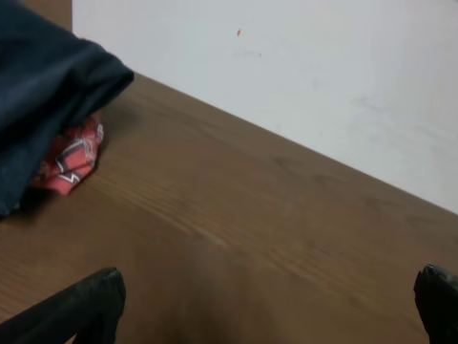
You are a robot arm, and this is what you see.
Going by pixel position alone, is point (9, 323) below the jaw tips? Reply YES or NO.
YES
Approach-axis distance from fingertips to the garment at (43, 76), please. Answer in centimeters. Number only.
25.0
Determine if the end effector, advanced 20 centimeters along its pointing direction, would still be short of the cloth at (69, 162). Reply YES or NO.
YES
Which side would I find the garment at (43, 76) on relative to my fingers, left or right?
left
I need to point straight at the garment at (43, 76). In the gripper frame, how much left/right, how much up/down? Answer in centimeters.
23.1 to the left, 2.3 up
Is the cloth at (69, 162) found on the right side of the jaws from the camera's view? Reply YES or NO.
NO
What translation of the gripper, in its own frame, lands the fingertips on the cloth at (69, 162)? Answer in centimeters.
24.9 to the left, 8.4 down, 27.4 forward
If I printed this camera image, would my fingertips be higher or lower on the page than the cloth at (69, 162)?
lower
